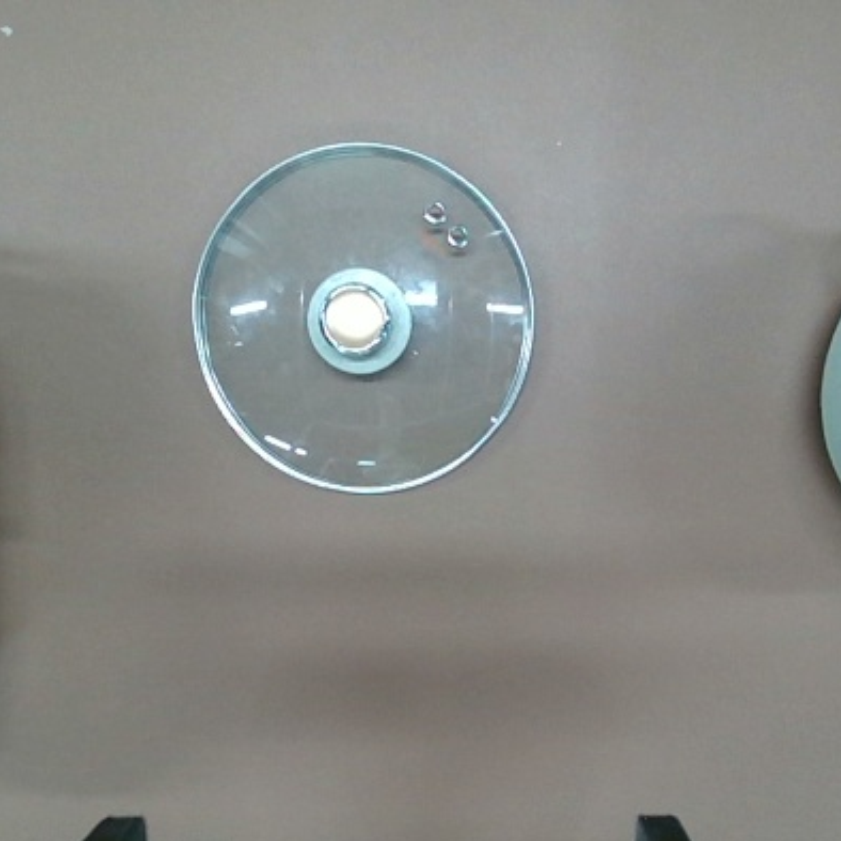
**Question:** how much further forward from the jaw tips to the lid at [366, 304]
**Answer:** 15 in

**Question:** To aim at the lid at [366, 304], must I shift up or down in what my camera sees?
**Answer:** Up

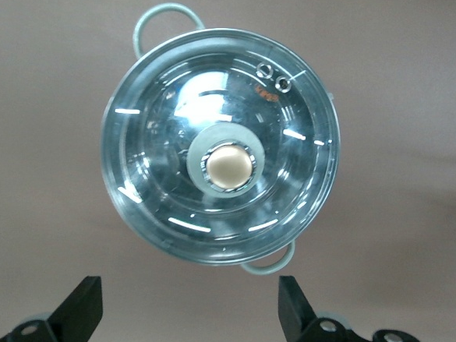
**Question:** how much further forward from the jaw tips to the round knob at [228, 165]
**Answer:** 3 in

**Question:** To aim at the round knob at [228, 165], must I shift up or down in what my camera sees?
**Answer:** Up

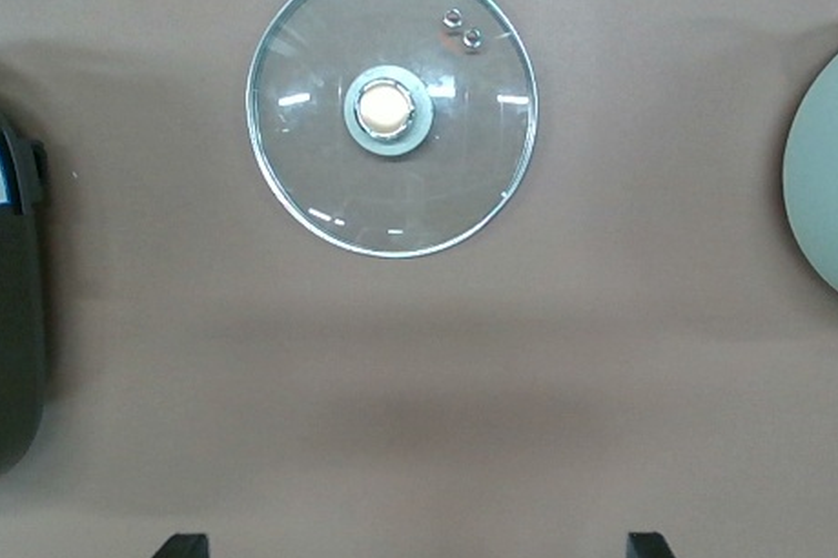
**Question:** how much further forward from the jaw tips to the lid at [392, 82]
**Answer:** 15 in

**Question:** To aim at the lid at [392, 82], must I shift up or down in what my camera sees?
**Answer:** Up

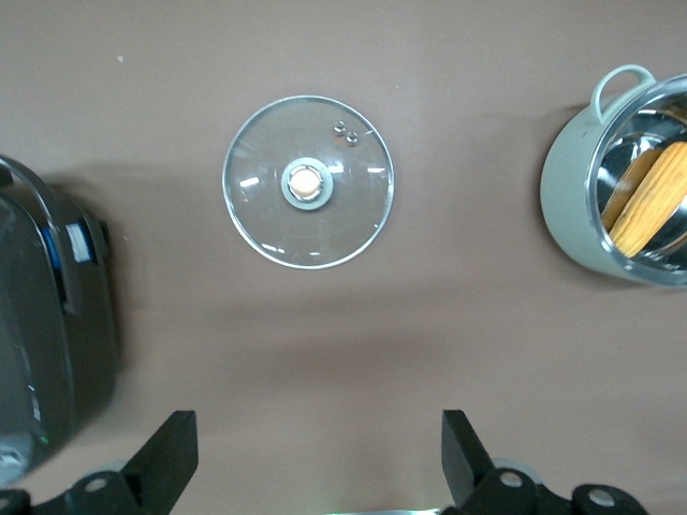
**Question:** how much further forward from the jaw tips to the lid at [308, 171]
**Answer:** 15 in

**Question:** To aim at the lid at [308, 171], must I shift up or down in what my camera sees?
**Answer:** Up

